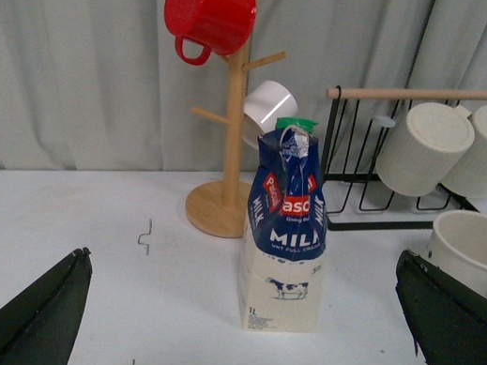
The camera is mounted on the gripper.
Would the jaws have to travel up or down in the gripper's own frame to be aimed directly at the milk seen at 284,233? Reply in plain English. To aim directly at the milk seen at 284,233, the end effector must shift, in its own frame, down.
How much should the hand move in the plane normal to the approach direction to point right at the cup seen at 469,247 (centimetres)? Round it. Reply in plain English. The alignment correction needed for the cup seen at 469,247 in the gripper frame is 29 centimetres right and 21 centimetres down.
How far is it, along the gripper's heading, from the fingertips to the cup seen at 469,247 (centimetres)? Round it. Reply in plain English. The gripper's remaining advance to be level with the cup seen at 469,247 is 24 centimetres.
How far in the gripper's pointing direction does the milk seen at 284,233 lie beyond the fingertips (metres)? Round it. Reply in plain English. Along the gripper's pointing direction, the milk seen at 284,233 lies ahead of the fingertips by 0.15 metres.
